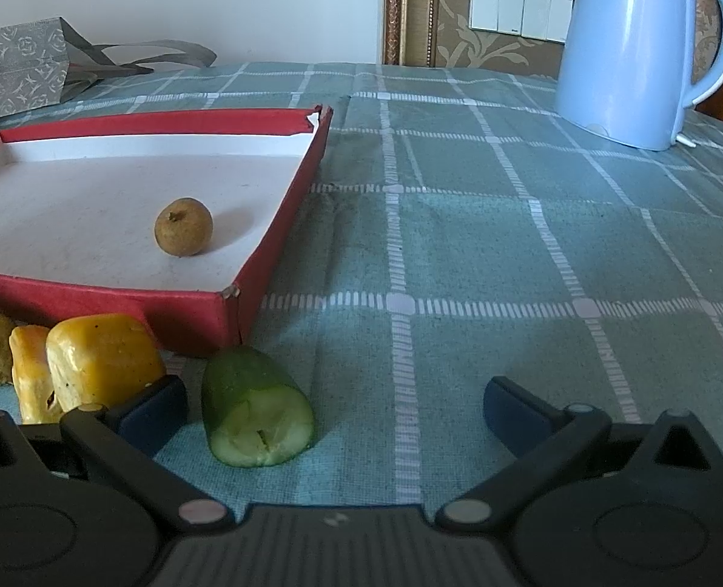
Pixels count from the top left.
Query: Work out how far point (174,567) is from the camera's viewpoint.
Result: The depth is 1.7 in.
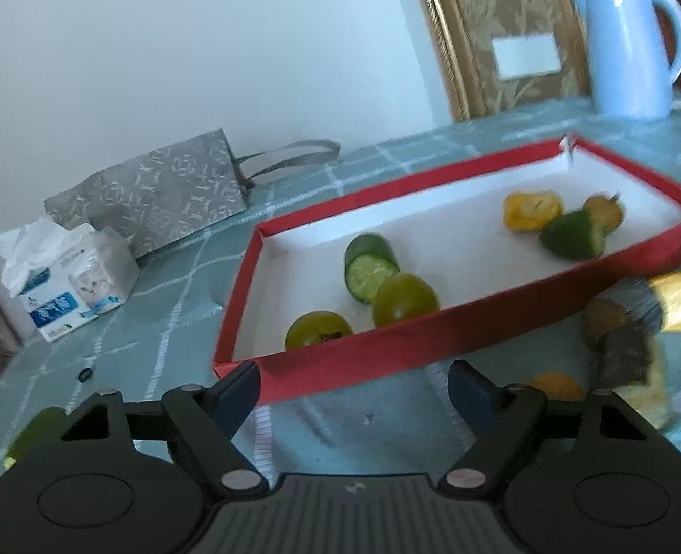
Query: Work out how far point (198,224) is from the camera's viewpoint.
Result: The depth is 18.6 in.
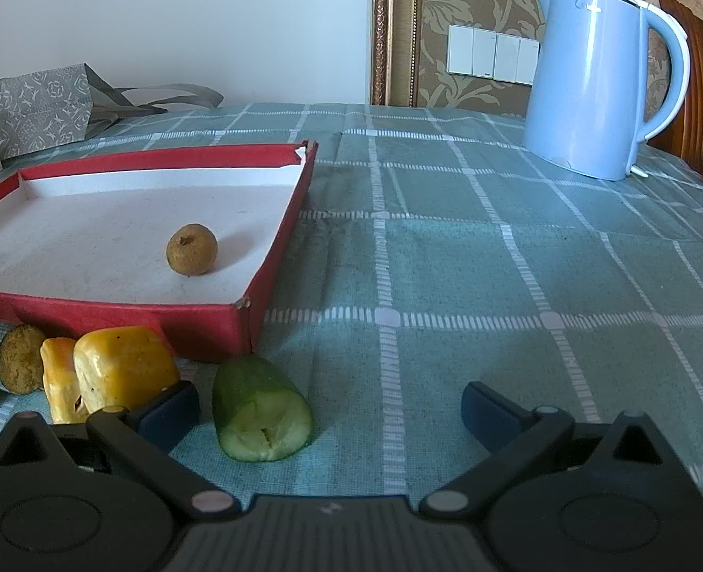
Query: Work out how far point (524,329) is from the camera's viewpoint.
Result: The depth is 7.6 in.
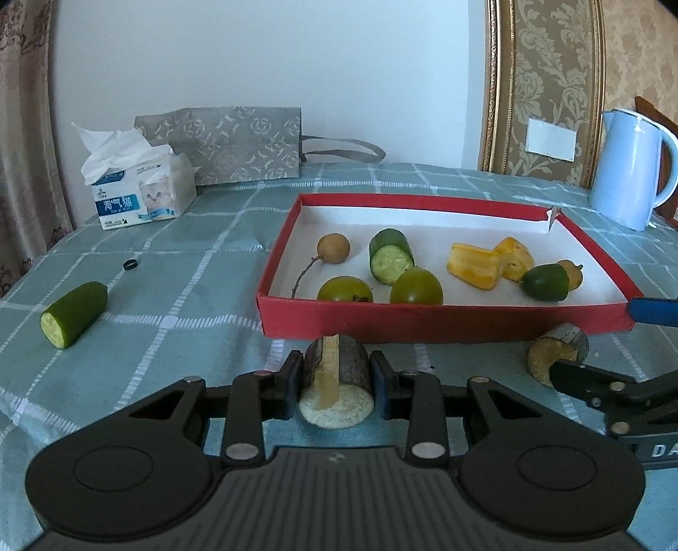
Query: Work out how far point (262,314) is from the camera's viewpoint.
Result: The depth is 7.5 in.
